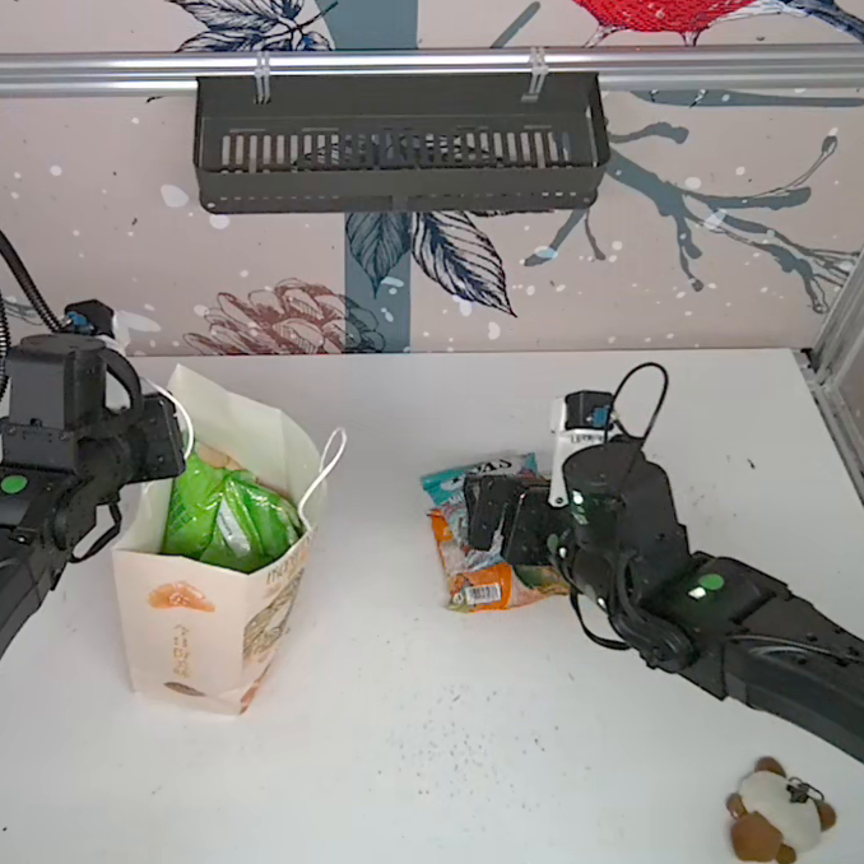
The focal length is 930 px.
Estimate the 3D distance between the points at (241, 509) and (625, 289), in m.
0.614
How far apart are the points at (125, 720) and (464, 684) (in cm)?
34.2
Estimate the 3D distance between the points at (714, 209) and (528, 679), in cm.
60.1
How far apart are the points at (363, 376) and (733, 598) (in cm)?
72.1
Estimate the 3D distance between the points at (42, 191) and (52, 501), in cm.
63.3
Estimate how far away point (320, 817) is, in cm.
86.2
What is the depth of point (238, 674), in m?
0.848
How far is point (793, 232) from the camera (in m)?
1.119
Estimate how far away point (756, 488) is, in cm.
110.0
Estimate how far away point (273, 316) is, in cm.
121.8
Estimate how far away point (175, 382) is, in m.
0.853
